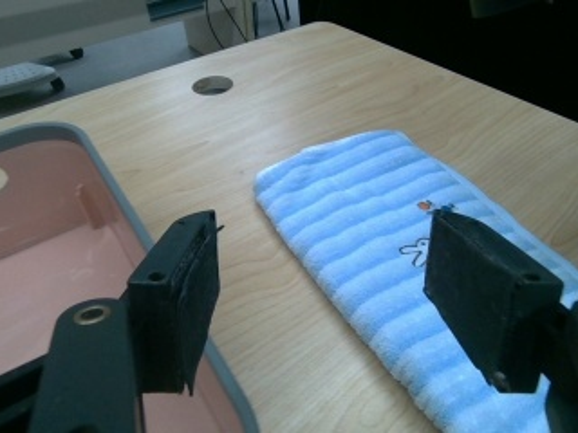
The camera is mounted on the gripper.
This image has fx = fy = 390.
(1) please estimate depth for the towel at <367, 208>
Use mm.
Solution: 293
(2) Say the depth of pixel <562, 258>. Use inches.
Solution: 10.4
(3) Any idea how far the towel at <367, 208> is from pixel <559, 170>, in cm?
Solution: 19.0
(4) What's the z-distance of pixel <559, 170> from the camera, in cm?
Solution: 34.7
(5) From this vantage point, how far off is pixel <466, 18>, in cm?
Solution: 98.5
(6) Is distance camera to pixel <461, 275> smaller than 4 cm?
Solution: no
